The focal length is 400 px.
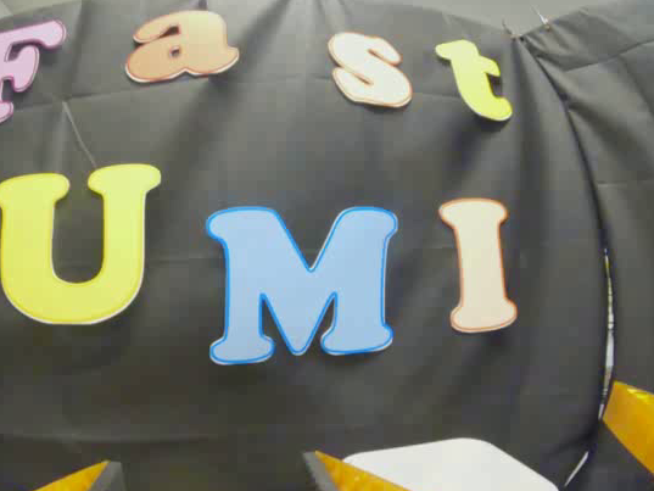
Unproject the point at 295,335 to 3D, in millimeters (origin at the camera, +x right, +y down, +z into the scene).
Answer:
(-56, 194, 726)

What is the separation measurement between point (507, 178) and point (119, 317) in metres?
1.007

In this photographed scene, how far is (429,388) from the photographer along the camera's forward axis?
790mm

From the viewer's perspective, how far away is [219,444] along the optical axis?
636 mm

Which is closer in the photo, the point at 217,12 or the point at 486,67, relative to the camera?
the point at 217,12

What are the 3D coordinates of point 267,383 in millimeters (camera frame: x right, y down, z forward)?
(-103, 293, 686)

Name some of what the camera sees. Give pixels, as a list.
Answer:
- white garbage bin (465, 479)

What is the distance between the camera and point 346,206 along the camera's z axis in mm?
817

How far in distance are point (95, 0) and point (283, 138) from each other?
73.5 cm

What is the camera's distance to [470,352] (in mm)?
835

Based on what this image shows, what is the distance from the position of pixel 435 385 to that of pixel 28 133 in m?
1.086

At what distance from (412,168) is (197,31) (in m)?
0.648

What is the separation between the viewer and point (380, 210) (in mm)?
832

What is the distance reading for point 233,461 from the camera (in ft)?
2.092

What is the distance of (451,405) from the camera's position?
80.2cm

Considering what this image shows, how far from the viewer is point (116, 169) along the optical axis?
674 millimetres

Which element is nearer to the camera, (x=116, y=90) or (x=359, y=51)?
(x=116, y=90)

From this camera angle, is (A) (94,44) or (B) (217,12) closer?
(A) (94,44)
